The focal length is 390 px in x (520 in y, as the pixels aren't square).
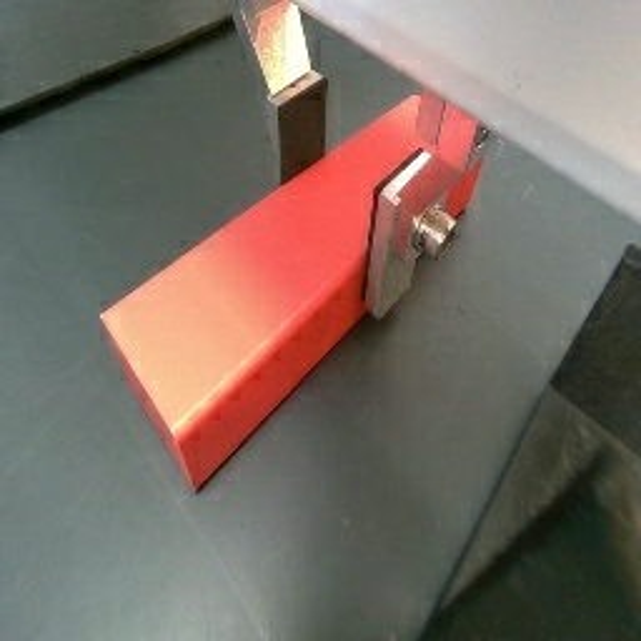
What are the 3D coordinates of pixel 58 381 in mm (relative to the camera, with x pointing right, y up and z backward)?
(-84, -15, -129)

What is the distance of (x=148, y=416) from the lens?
12.1 cm

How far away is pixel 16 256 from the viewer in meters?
0.156

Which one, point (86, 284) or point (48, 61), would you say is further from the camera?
point (48, 61)

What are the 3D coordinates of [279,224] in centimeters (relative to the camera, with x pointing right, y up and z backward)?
(-1.2, 2.6, -13.8)

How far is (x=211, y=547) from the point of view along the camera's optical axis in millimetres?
106

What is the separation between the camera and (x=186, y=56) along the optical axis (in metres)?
0.249

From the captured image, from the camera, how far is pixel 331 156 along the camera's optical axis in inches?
6.33

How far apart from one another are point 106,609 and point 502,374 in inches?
5.17

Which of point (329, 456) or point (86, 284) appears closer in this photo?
point (329, 456)

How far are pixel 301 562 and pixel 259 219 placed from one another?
8.5cm

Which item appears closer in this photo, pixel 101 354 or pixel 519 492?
pixel 519 492

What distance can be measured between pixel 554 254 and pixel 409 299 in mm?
72

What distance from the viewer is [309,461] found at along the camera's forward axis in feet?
0.390

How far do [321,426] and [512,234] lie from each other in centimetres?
11.5

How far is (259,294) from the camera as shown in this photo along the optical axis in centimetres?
12.2

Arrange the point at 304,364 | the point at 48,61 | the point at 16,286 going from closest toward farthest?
the point at 304,364 < the point at 16,286 < the point at 48,61

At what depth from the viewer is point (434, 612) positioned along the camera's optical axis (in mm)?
99

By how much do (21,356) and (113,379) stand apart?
3.4 cm

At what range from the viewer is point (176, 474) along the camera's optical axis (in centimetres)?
11.5

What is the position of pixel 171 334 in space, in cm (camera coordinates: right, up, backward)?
(-4.1, -0.2, -11.2)

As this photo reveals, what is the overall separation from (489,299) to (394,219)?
0.213 ft

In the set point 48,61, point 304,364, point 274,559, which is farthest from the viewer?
point 48,61
